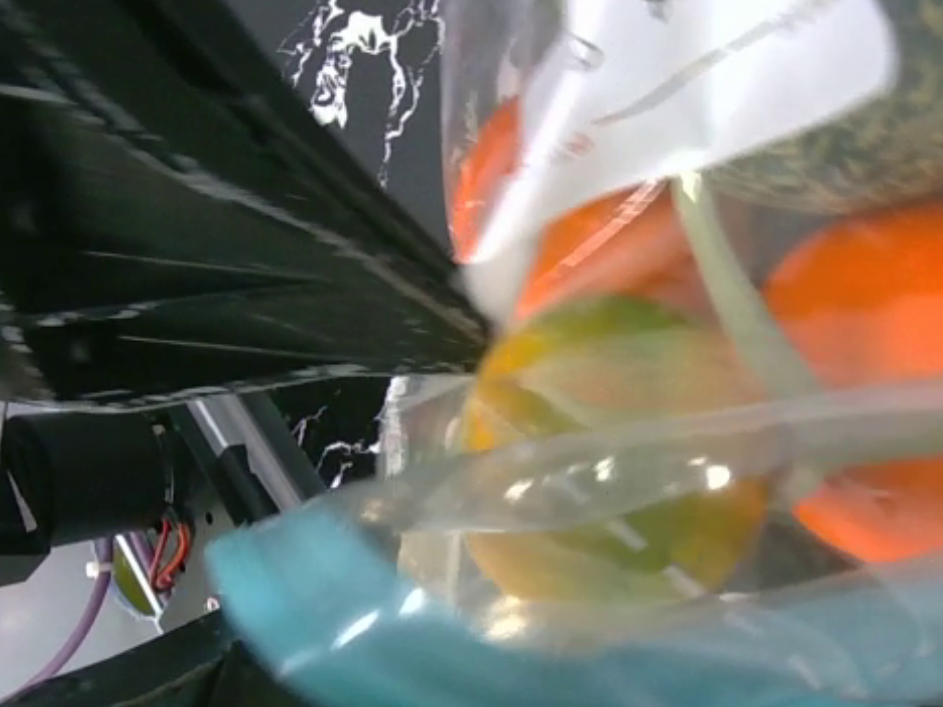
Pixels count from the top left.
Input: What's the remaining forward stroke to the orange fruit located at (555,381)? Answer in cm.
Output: 2.5
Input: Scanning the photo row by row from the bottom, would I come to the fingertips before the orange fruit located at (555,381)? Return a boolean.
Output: true
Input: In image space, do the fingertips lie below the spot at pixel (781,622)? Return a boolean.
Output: false
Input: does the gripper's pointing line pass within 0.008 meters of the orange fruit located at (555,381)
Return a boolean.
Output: false
